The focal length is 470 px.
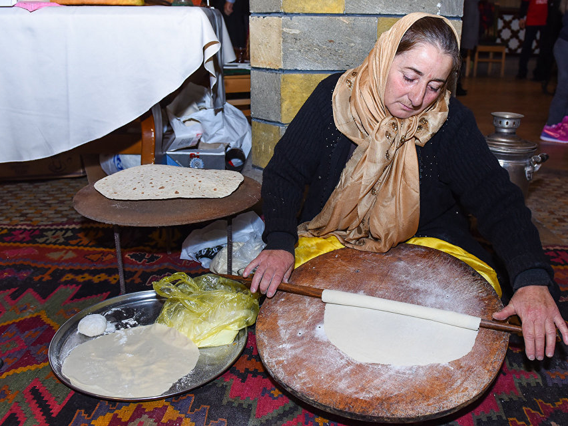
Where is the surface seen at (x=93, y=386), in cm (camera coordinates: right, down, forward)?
(-55, 50, 136)

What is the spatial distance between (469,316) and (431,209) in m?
0.65

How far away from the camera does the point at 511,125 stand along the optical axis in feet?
7.94

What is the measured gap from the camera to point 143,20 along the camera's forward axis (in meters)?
2.08

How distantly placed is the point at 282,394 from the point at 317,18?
161 cm

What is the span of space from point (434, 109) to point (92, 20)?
1543mm

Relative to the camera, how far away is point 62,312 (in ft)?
6.16

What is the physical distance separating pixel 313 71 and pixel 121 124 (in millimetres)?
944

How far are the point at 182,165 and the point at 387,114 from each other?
1326mm

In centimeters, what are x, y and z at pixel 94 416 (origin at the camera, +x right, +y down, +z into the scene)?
(-55, 60, 138)

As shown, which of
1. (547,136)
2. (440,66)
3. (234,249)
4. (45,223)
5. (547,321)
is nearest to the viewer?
(547,321)

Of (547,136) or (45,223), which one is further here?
(547,136)

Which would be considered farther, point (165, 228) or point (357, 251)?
point (165, 228)

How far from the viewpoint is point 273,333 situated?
108 centimetres

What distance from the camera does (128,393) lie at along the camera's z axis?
1.34 meters

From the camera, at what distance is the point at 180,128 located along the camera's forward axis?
9.28 ft

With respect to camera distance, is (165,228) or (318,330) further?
(165,228)

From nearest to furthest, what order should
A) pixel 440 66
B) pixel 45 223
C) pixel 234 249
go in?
1. pixel 440 66
2. pixel 234 249
3. pixel 45 223

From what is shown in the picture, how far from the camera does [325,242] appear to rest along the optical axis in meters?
1.59

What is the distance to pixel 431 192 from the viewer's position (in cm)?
160

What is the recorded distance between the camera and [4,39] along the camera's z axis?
208cm

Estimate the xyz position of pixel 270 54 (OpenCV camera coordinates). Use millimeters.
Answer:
(-64, -767, 2262)

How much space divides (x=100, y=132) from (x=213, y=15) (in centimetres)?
83
